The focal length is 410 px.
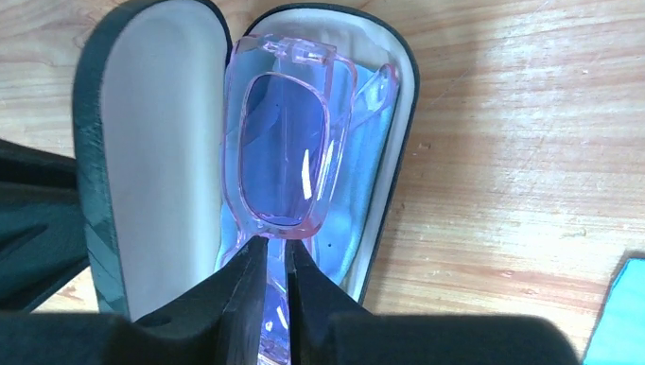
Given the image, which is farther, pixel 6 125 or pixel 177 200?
pixel 6 125

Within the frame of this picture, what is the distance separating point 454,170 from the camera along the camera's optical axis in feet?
0.485

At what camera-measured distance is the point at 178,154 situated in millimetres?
130

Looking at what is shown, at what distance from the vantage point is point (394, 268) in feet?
0.570

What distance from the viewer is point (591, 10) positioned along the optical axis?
117 millimetres

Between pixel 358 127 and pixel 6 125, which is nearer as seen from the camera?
pixel 358 127

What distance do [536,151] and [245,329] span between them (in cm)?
10.7

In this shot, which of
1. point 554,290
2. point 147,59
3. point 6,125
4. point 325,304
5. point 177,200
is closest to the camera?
point 325,304

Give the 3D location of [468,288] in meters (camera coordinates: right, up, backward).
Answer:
(0.059, -0.043, -0.168)

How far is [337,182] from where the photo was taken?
0.145m

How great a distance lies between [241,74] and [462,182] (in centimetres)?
8.5

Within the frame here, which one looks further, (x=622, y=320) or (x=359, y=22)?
(x=622, y=320)

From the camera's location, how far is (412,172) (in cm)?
15.2

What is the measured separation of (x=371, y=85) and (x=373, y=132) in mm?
15

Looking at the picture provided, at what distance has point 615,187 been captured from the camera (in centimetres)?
13.6

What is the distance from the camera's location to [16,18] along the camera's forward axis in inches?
6.81

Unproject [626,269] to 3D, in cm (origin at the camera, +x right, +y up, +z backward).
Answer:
(10.2, -2.9, -14.3)

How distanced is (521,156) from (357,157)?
0.177ft

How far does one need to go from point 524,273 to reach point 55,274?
0.171m

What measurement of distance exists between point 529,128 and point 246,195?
0.094m

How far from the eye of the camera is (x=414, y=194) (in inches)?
6.15

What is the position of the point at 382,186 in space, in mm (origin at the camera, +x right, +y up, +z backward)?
(21, -2, -148)

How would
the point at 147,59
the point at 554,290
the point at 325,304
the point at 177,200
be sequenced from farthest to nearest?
the point at 554,290 > the point at 177,200 > the point at 147,59 > the point at 325,304
